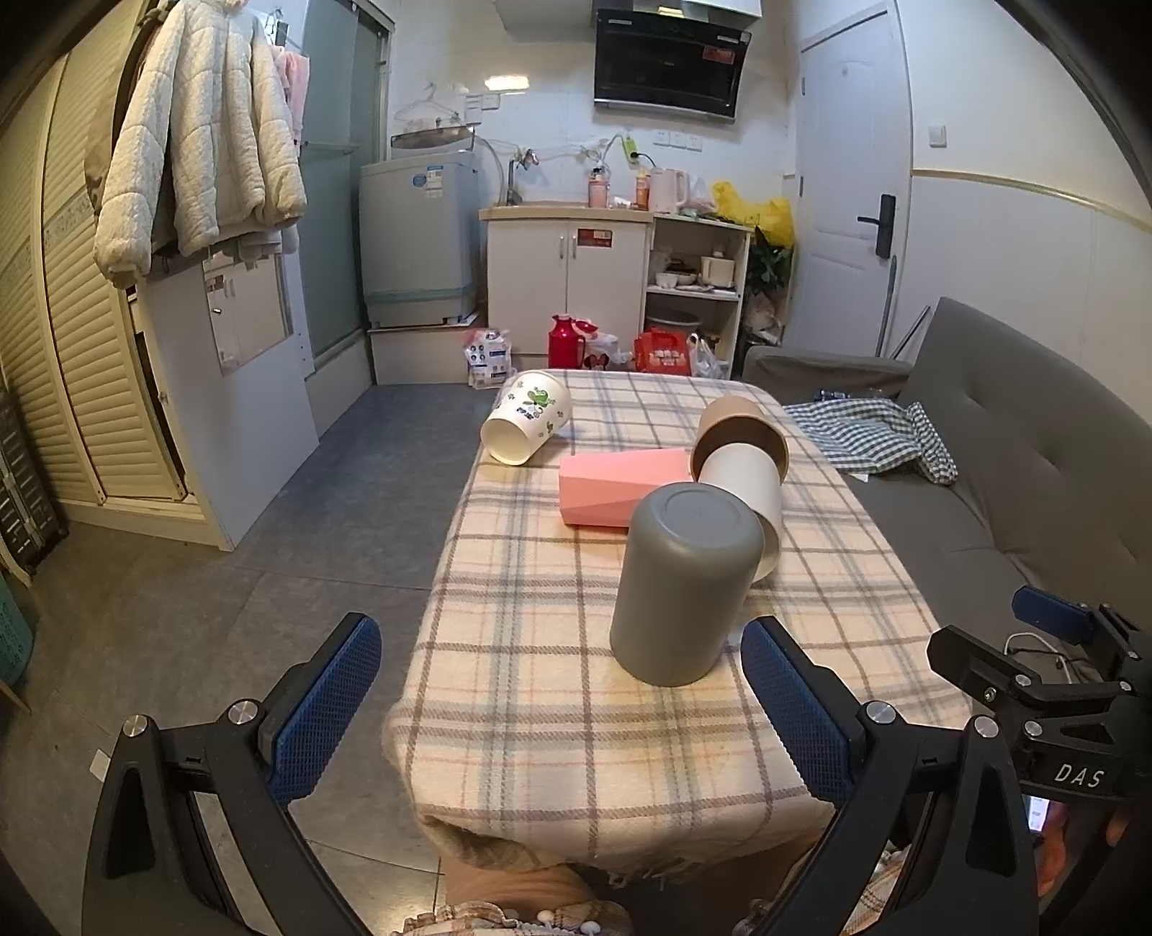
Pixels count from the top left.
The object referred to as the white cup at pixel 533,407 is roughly 10.1 centimetres long.
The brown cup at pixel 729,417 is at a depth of 34.2 centimetres.
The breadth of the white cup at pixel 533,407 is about 6.0 centimetres.
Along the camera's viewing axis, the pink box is 32.2 centimetres out.
